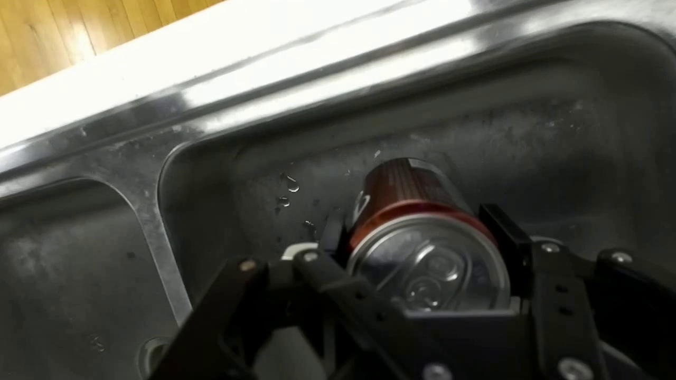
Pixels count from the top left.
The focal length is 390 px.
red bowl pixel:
Red bowl not visible
